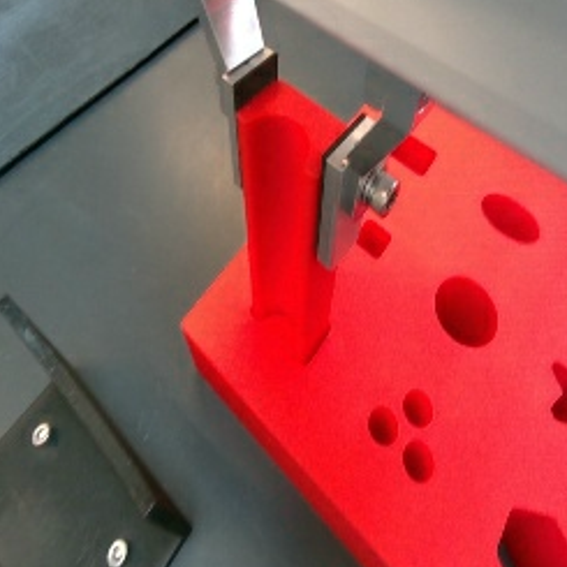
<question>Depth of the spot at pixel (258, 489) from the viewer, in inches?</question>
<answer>Approx. 8.3 in.</answer>
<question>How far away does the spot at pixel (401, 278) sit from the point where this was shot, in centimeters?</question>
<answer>Approx. 21.3 cm.</answer>
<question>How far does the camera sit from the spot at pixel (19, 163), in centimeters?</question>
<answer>Approx. 31.8 cm.</answer>
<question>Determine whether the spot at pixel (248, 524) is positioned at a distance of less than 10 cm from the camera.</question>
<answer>Nope.</answer>
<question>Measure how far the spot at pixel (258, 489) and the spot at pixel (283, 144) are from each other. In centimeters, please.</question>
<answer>Approx. 15.1 cm.</answer>
